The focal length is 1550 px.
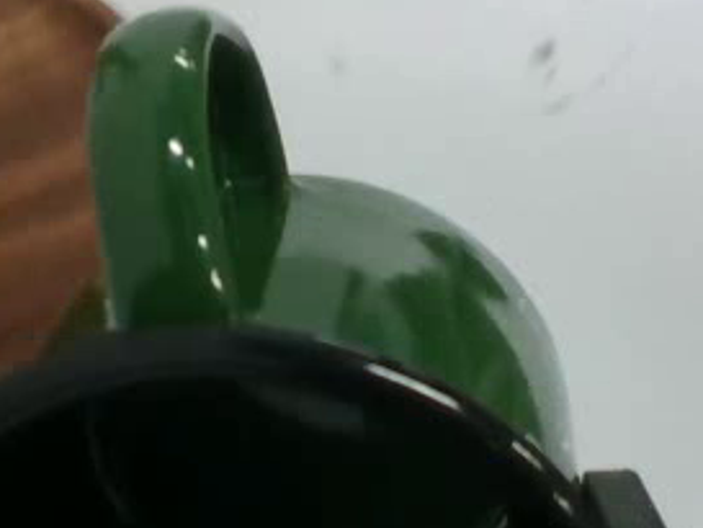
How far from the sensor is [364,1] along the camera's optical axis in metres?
0.481

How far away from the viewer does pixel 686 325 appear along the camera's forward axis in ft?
1.392

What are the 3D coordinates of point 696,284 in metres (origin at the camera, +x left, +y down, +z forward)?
(-0.095, 0.006, 0.432)

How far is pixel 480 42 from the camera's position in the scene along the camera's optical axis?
0.475m

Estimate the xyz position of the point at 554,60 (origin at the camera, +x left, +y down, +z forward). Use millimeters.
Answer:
(-61, -60, 472)

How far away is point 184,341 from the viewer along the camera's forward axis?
0.148 meters

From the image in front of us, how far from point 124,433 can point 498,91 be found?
27.5cm

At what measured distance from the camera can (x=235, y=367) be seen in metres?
0.148

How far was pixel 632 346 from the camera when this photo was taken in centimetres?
42.0

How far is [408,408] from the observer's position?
0.153 metres

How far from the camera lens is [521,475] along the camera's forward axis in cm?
15.7

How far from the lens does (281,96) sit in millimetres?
460

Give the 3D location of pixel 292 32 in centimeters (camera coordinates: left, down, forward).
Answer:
(1.8, -6.9, 47.3)
